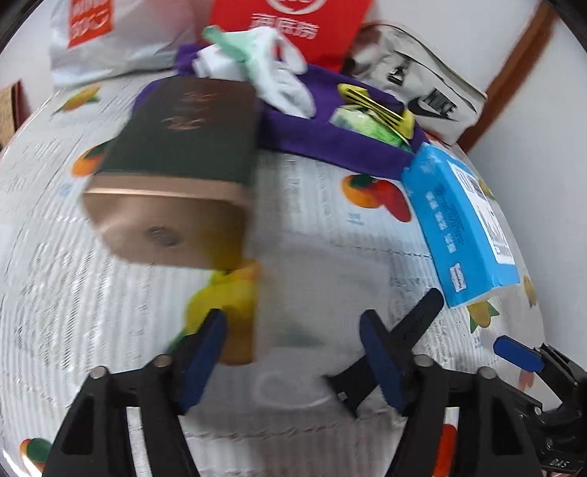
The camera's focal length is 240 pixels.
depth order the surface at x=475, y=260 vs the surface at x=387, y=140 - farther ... surface at x=387, y=140
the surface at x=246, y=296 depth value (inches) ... 5
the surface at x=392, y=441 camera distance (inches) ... 4
